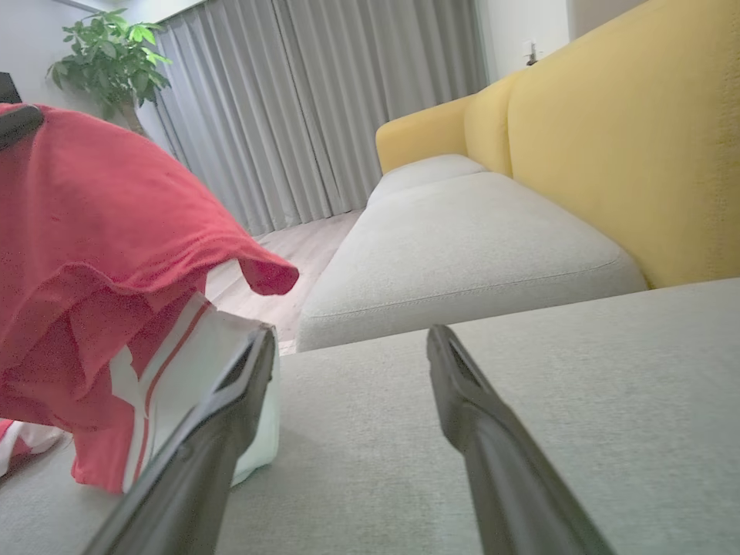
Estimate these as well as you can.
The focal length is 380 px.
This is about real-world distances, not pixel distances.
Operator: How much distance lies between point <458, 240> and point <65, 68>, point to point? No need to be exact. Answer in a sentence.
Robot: That's roughly 11 ft.
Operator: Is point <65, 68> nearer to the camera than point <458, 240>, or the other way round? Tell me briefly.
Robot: Going with point <458, 240>.
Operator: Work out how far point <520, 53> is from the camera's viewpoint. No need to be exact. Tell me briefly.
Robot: Looks like 7 ft.
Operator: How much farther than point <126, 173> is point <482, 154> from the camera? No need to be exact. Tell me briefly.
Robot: Approximately 6 ft.
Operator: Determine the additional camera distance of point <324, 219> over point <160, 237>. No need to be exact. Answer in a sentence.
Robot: Point <324, 219> is 12 ft farther back.
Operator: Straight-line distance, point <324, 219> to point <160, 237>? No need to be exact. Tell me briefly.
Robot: Straight line: 12 ft.
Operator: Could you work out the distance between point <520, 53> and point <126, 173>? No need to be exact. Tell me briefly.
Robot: Roughly 8 ft.
